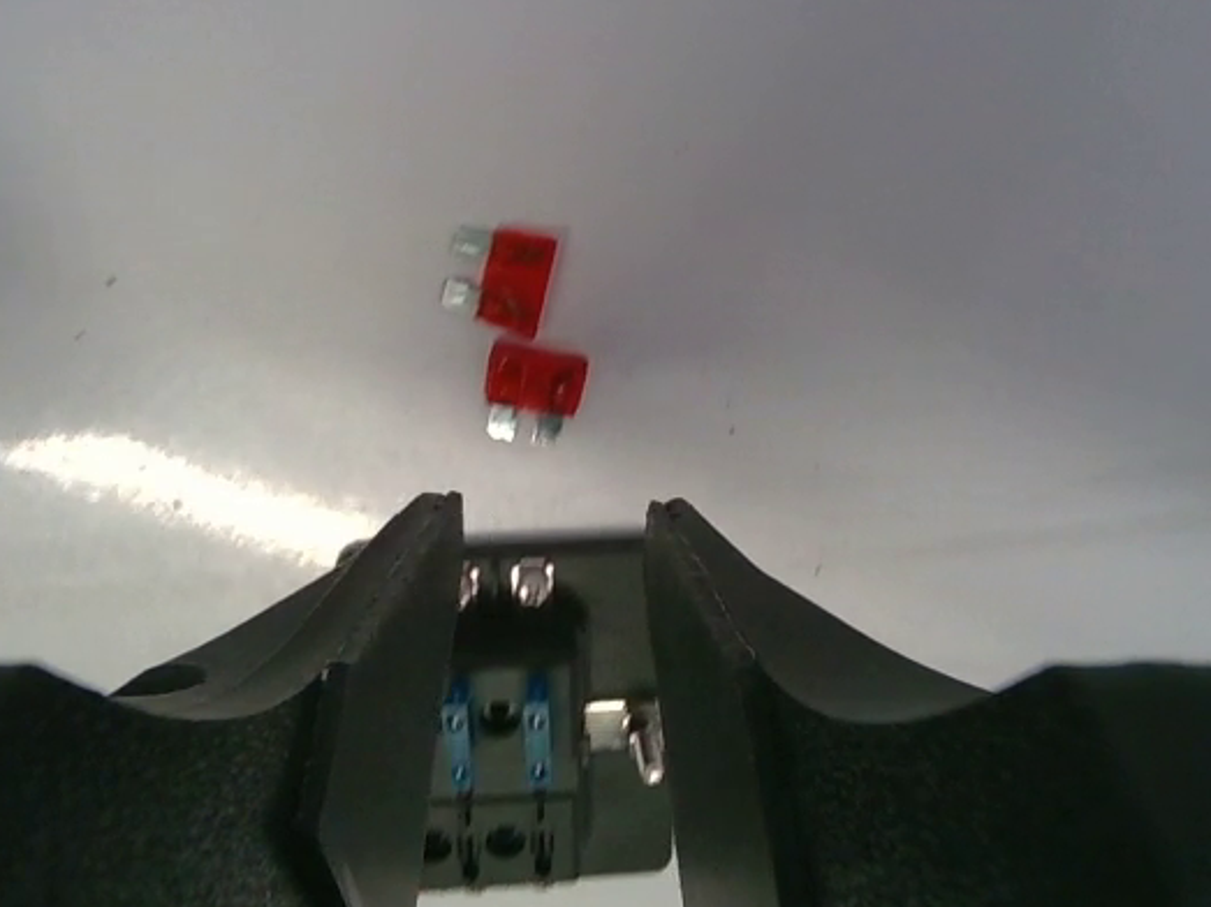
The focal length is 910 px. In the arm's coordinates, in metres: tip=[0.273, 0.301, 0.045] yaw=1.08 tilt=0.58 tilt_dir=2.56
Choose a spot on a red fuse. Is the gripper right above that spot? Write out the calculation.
Red fuse: pixel (540, 382)
Going straight down, the gripper lands at: (531, 448)
Gap right in the picture ~ 0.002 m
Gap up in the picture ~ 0.013 m
Picture right, in the arm's axes = (cos(yaw), sin(yaw)) = (cos(1.08), sin(1.08)) = (0.471, 0.882)
Picture up, in the arm's axes = (-sin(yaw), cos(yaw)) = (-0.882, 0.471)
Move = gap right * picture right + gap up * picture up = 0.002 * (0.471, 0.882) + 0.013 * (-0.882, 0.471) = (-0.011, 0.008) m
Goal = tip + move = (0.273, 0.301) + (-0.011, 0.008) = (0.262, 0.309) m
Length of the move = sqrt((-0.011)**2 + 0.008**2) = 0.014 m
Lined up (within 0.02 m)? 0.014 < 0.02, so yes
